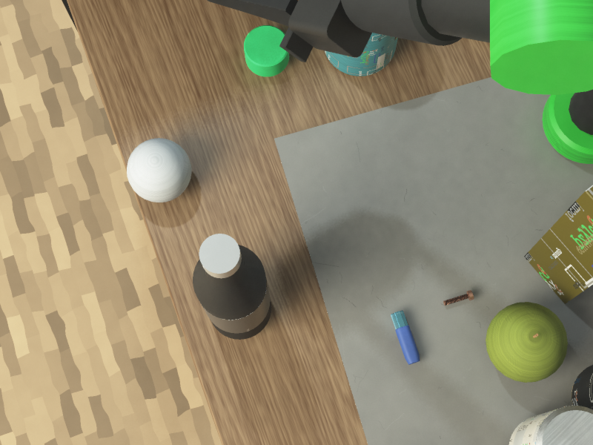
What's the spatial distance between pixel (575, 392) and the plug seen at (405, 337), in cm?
~16.1 cm.
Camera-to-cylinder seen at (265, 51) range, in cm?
~99.5 cm.
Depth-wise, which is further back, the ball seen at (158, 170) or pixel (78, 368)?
Pixel (78, 368).
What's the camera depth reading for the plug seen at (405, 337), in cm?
~93.5 cm.
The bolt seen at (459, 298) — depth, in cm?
~94.9 cm.
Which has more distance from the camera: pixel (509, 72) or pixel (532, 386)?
Pixel (532, 386).
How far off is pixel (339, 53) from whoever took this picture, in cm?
~61.5 cm.
